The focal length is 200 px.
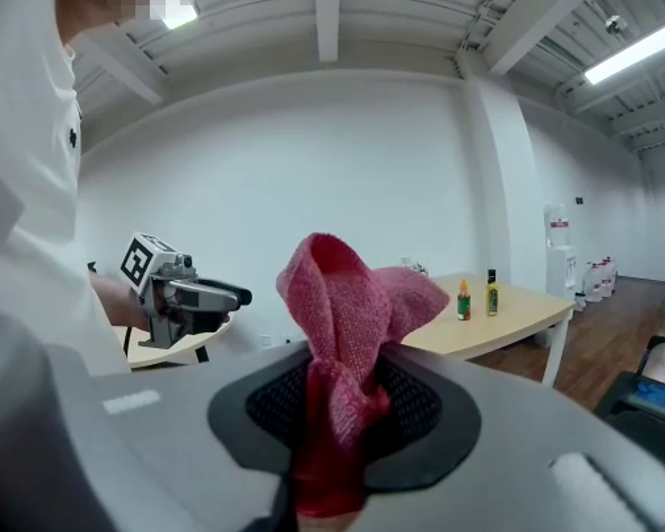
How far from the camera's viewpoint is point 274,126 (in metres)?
1.37

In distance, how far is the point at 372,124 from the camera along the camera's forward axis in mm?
1357

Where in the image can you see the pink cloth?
(348, 306)

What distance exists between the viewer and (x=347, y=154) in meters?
1.40

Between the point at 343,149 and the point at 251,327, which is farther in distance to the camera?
the point at 251,327

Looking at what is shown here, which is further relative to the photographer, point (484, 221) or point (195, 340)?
point (484, 221)

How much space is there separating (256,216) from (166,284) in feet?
4.49

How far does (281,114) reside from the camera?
1.35 metres

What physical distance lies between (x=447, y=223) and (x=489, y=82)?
1478 millimetres

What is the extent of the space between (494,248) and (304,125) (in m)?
1.94

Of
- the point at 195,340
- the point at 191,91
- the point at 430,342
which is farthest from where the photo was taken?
the point at 191,91

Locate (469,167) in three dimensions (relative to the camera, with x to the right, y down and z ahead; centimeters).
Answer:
(121.8, -85.8, 138.8)

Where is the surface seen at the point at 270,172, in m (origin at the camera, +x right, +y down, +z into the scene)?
(-0.501, -0.723, 1.426)

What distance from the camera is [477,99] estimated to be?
3.658 feet

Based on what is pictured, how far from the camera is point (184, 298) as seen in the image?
0.23 meters

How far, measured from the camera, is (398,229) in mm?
1473

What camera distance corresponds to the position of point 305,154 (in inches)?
55.22

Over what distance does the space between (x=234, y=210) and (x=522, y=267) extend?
2.44 metres
